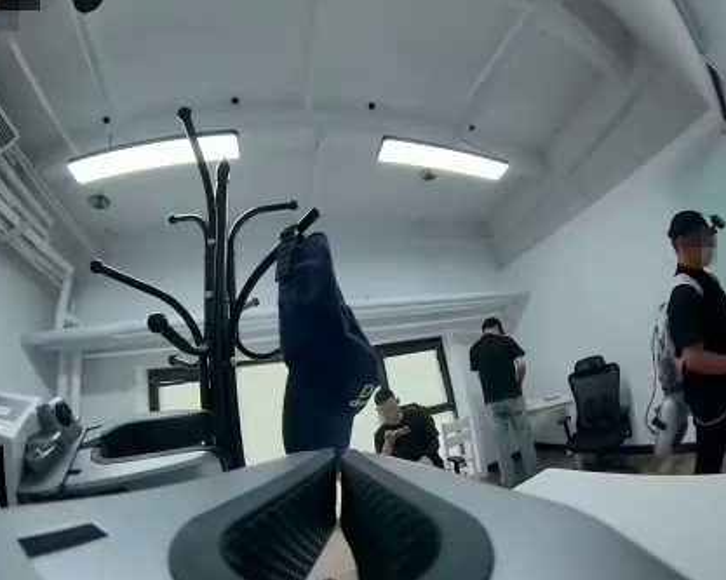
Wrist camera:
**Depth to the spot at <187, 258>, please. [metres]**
Seen from the camera, the spot at <187, 258> lies at a depth of 2.62 m.

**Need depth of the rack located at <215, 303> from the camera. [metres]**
The rack located at <215, 303> has a depth from the camera of 0.33 m.

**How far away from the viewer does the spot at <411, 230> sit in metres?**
The spot at <411, 230> appears at a camera distance of 3.48 m.

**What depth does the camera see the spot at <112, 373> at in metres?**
The image puts the spot at <112, 373> at a depth of 2.06 m.

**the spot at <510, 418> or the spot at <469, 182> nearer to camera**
In the comparison between the spot at <510, 418> and the spot at <469, 182>, the closer to the camera is the spot at <510, 418>.

